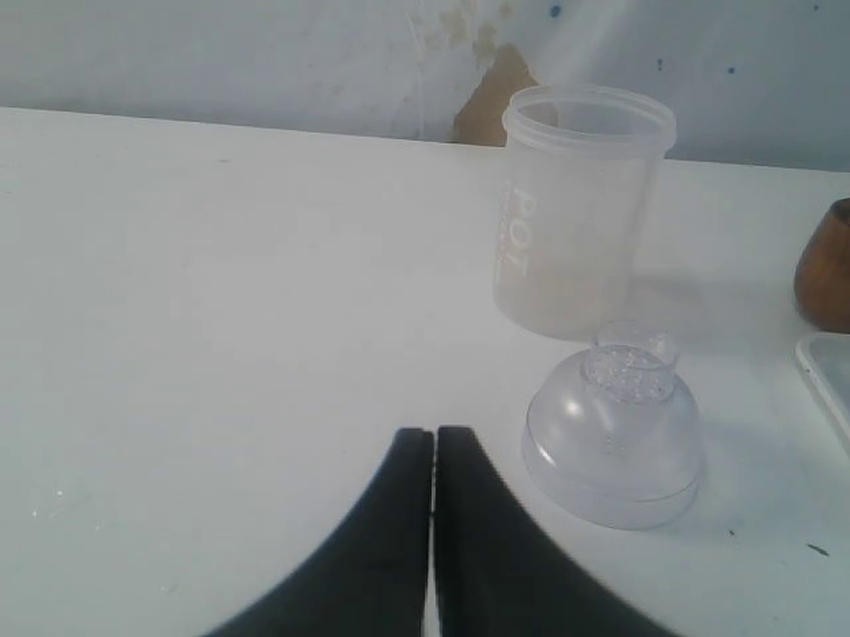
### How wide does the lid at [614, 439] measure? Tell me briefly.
8.4 centimeters, roughly.

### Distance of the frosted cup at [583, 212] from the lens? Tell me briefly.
37.4 centimeters from the camera.

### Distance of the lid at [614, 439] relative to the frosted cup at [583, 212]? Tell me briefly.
About 13.5 centimeters, straight-line.

